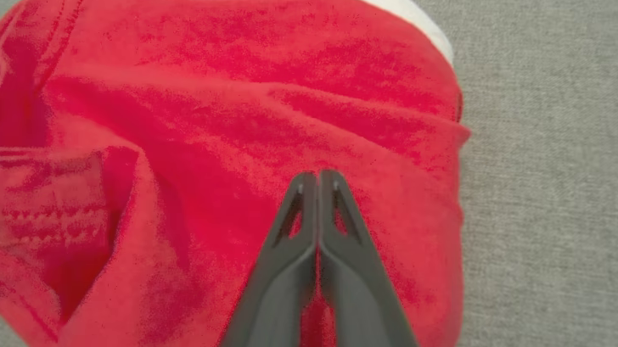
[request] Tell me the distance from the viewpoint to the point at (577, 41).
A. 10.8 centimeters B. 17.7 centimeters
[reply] B
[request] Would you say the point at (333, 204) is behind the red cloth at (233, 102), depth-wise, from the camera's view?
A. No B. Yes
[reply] A
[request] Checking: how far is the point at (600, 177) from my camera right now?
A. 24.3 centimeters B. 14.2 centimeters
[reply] B
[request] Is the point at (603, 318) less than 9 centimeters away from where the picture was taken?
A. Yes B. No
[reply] B
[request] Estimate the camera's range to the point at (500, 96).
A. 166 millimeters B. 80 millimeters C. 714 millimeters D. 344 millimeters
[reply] A
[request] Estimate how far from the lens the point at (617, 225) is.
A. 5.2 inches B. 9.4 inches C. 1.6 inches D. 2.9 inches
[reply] A
